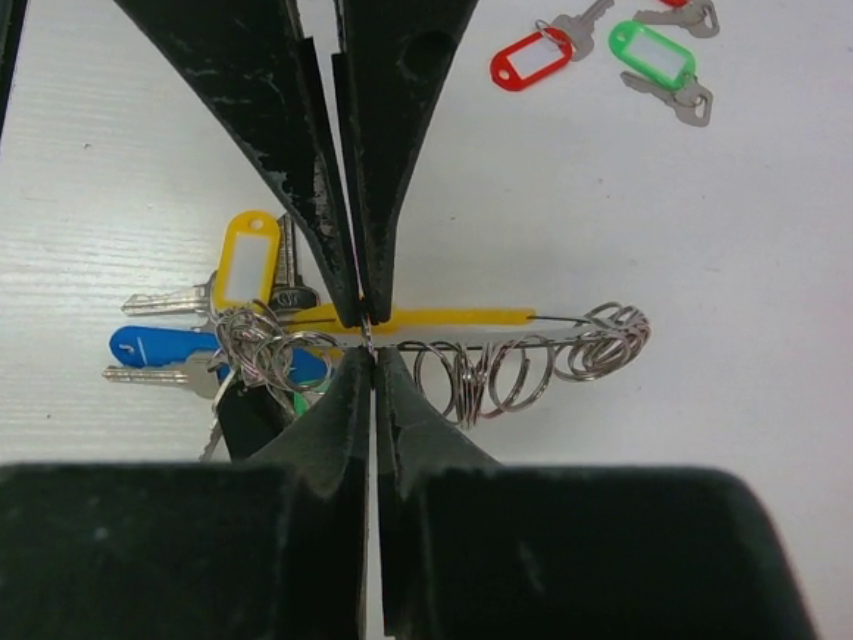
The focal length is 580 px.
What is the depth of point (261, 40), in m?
0.073
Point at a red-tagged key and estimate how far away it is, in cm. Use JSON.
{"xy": [544, 52], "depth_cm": 29.0}
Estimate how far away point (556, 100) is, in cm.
28.5
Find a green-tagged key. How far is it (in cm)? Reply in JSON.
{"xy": [644, 49], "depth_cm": 30.0}
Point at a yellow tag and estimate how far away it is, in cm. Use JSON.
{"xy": [253, 236], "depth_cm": 23.8}
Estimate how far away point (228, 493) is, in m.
0.033
